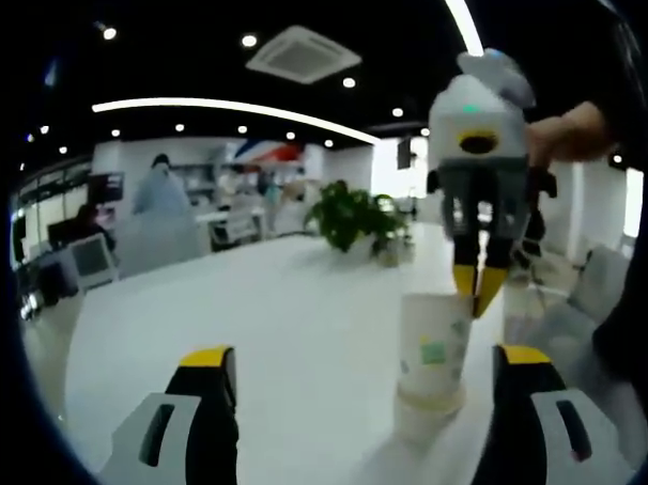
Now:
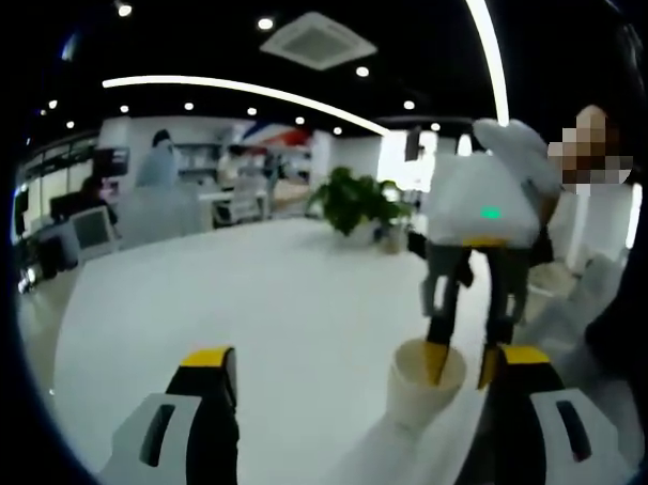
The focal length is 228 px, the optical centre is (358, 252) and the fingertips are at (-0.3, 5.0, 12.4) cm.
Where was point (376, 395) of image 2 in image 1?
[380, 409]
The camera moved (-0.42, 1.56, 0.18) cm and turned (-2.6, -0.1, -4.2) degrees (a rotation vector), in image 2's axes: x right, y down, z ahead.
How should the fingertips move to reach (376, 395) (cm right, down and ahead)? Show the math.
Same point in image 1: (380, 409)
Lens distortion: too large to triangulate
Estimated depth: about 26.1 cm
Right of the camera: about 2.5 cm
Down from the camera: about 19.1 cm
From the fingertips = (right, down, depth) - fingertips = (2.5, 19.1, 26.1) - (-0.3, 5.0, 12.4) = (2.8, 14.1, 13.7) cm
If I closed now, would that point be between the fingertips? no
